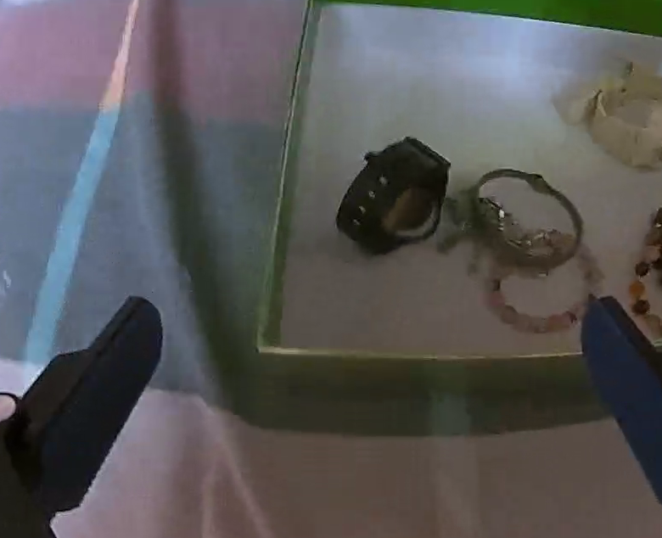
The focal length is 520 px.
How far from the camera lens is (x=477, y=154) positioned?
0.266 meters

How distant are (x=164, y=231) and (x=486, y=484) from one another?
18.3 cm

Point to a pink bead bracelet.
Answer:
(544, 299)

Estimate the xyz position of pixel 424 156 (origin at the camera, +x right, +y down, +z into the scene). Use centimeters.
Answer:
(3.8, -4.5, 20.6)

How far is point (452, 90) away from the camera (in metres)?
0.284

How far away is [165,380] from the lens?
221 mm

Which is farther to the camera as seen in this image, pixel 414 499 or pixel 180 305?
pixel 180 305

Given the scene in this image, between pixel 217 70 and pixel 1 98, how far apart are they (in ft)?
0.511

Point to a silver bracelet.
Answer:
(527, 219)

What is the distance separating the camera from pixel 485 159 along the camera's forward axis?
26.4cm

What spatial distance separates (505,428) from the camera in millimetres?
211

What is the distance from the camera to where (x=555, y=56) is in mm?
277

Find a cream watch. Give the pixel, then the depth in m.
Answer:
(629, 115), 0.245 m

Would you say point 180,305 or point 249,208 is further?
point 249,208

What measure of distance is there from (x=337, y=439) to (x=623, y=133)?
8.44 inches

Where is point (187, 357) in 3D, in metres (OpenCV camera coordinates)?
(-0.063, 0.041, 0.223)

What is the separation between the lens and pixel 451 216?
25.0cm

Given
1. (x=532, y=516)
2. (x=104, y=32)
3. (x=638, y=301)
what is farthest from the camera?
(x=104, y=32)

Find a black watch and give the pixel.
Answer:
(393, 196)

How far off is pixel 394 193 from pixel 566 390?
12.1 cm

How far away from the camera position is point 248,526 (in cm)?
19.3
